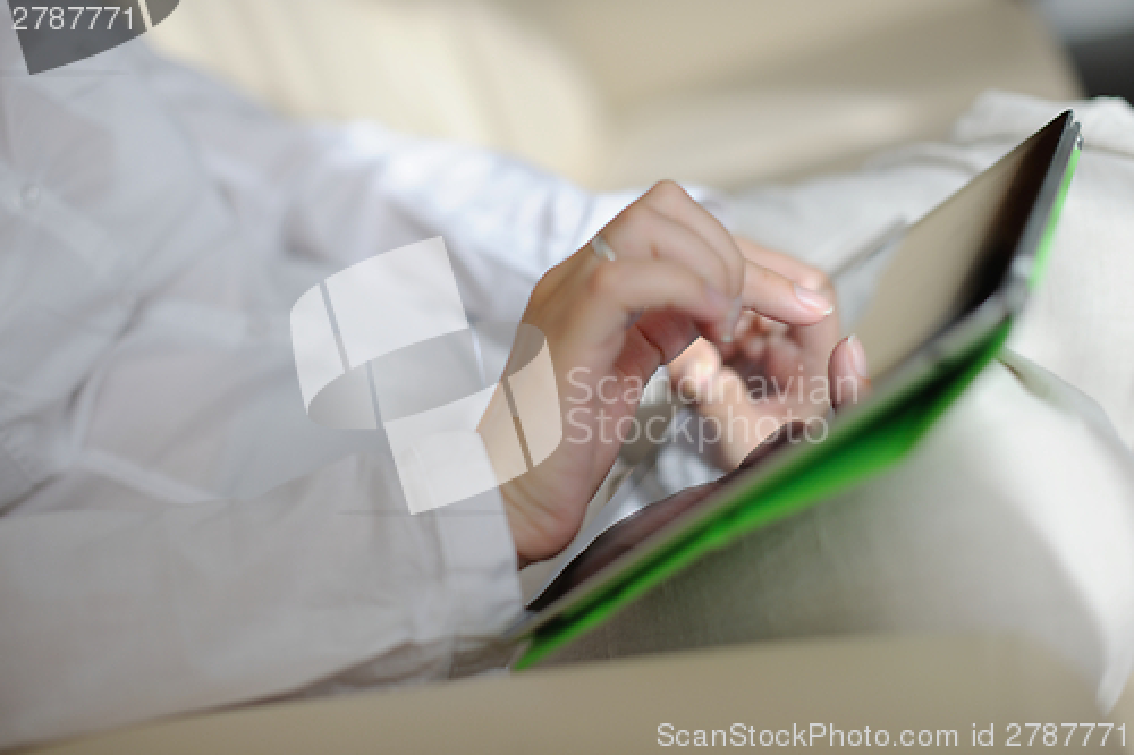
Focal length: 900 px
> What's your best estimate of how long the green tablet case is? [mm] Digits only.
214
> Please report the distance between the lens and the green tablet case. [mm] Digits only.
253
